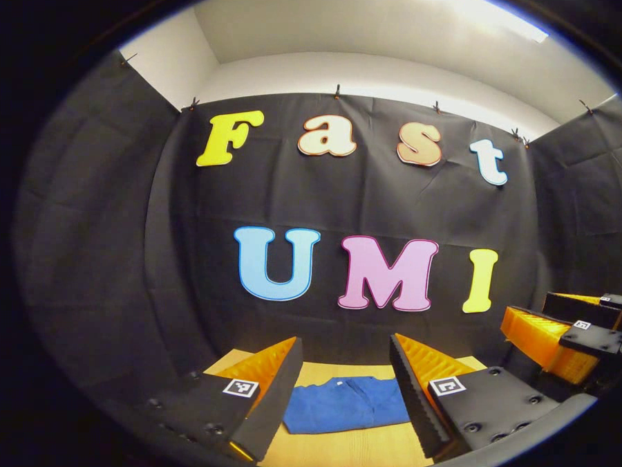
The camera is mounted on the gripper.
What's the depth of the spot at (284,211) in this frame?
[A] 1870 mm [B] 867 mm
B
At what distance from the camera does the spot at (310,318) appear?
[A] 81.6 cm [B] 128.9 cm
A
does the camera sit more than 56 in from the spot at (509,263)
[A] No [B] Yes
A
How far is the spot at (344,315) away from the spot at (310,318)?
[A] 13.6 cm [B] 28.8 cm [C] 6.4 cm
A
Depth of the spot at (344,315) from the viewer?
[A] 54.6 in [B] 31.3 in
B
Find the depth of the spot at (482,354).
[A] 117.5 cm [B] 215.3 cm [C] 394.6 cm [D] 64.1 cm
D
